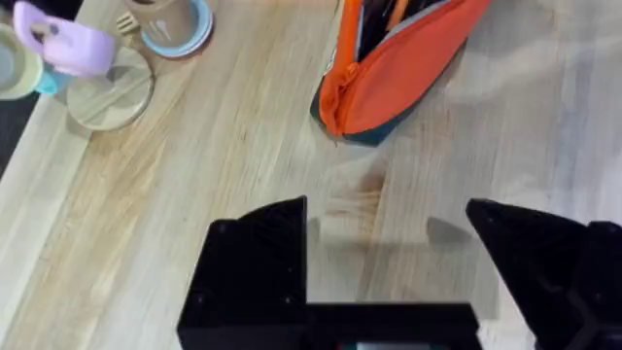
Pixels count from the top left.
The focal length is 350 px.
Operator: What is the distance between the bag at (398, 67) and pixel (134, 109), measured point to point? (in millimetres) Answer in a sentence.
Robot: In the real scene, the bag at (398, 67) and pixel (134, 109) are separated by 277 mm, point to point.
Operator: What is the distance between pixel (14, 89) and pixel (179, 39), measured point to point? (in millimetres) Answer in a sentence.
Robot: In the real scene, pixel (14, 89) and pixel (179, 39) are separated by 155 mm, point to point.
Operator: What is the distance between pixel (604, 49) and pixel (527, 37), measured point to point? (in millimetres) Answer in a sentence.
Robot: In the real scene, pixel (604, 49) and pixel (527, 37) are separated by 67 mm, point to point.
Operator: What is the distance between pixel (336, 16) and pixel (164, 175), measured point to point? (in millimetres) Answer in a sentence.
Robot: In the real scene, pixel (336, 16) and pixel (164, 175) are separated by 247 mm, point to point.
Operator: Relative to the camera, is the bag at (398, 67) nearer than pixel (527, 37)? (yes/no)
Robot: Yes
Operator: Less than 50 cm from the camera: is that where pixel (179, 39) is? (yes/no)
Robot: Yes
